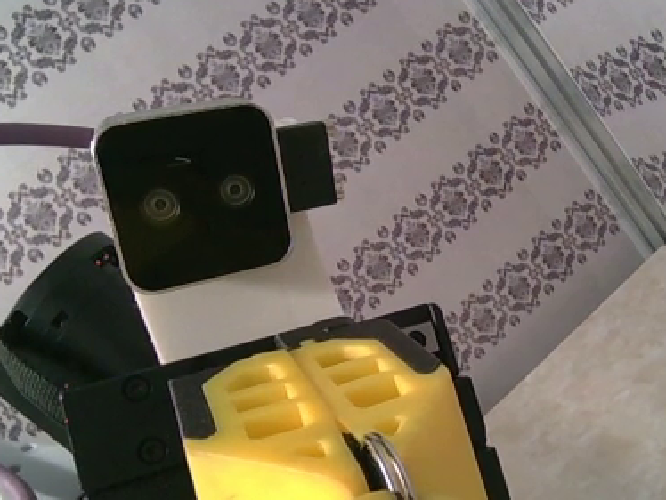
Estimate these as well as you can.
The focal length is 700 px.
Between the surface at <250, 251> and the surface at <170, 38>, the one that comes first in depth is the surface at <250, 251>.
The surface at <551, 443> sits 63.9 centimetres from the camera.
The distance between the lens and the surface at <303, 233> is 19.1 centimetres.
